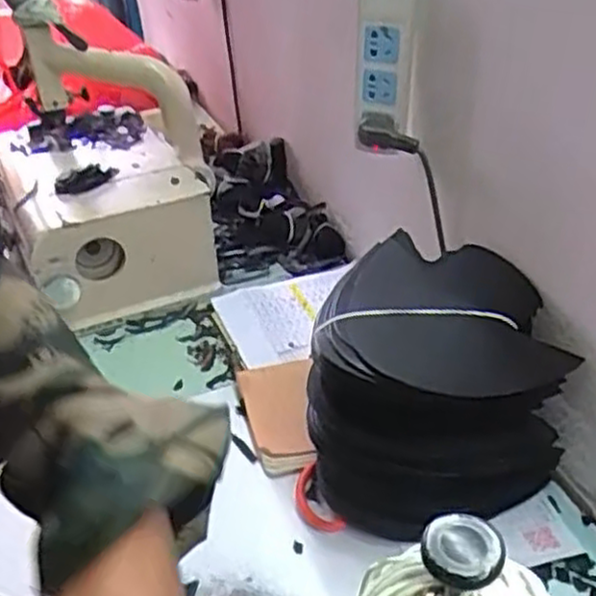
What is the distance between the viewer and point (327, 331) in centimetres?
57.5

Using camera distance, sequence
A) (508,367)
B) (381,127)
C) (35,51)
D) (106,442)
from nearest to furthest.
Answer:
(106,442)
(508,367)
(381,127)
(35,51)

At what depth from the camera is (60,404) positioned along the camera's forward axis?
35.0 cm

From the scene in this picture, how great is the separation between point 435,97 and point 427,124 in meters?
0.035

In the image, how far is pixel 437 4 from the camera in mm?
594

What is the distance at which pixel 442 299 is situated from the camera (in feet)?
1.949

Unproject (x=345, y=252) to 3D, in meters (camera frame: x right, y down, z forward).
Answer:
(0.065, -0.062, 1.008)

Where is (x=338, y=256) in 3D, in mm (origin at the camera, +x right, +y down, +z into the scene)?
(55, -56, 1004)

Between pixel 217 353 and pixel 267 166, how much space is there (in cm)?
38.8

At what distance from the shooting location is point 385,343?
22.26 inches

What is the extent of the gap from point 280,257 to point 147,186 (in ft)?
0.678

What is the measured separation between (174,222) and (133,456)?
0.558 metres

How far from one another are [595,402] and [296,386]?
304 millimetres

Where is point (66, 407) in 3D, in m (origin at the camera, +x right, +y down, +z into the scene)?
(-0.109, 0.051, 0.350)

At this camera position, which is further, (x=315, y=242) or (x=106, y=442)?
(x=315, y=242)

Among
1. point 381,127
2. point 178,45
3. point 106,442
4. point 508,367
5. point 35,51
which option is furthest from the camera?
point 178,45

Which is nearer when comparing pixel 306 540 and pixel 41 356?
pixel 41 356

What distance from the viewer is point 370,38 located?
2.188 ft

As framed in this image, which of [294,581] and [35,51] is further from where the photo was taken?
[35,51]

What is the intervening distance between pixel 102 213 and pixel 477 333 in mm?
467

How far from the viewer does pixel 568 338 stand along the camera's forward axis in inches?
24.23

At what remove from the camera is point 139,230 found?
2.821 feet

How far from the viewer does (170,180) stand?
0.896m
